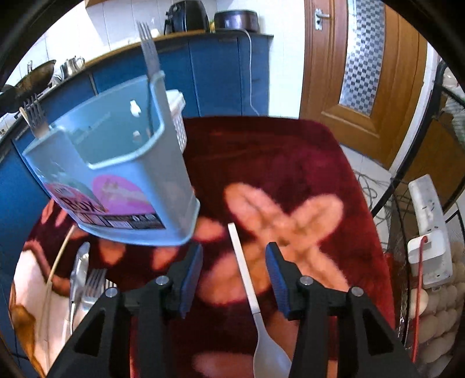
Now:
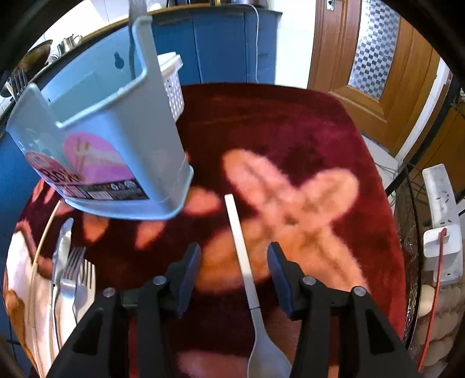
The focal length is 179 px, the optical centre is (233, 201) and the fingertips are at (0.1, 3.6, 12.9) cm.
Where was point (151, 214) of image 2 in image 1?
[165, 241]
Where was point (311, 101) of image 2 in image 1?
[302, 132]
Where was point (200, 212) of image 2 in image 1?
[207, 238]
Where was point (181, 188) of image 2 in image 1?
[191, 219]
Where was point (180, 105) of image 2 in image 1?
[183, 141]
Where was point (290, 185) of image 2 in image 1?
[282, 213]
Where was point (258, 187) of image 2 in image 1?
[255, 216]
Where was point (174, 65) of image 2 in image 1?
[178, 106]
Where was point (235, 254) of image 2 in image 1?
[238, 271]
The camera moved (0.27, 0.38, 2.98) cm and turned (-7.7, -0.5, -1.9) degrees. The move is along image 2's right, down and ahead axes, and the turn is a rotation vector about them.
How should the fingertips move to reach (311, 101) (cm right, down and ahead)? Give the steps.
Match in image 1: (302, 132)
Lens distortion: too large to triangulate
Estimated depth ≈ 23.4 cm
Right of the camera ≈ 12.7 cm
Down from the camera ≈ -16.1 cm
Offset = (right, down, depth) − fingertips = (12.7, -16.1, 23.4) − (0.1, 3.6, 12.9) = (12.6, -19.7, 10.5) cm
Would the fingertips close on that exact spot? no
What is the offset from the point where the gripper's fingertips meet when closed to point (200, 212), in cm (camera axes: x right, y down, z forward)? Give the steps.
Match in image 1: (207, 238)
Lens distortion: small
With the camera's turn undone = (207, 238) rotated by (7.7, 0.5, 1.9) degrees = (208, 213)
Disparity in x = 208 − 200 = 8 px, too small to triangulate
Estimated depth ≈ 14.2 cm
Right of the camera = (x − centre x) × depth ÷ focal length = (200 − 233) × 14.2 ÷ 179 = -2.6 cm
Down from the camera = (y − centre y) × depth ÷ focal length = (212 − 201) × 14.2 ÷ 179 = 0.9 cm
Offset = (right, down, depth) − fingertips = (-2.6, 0.9, 14.2) − (0.1, 3.6, 12.9) = (-2.7, -2.7, 1.3) cm
Would the fingertips close on that exact spot? no
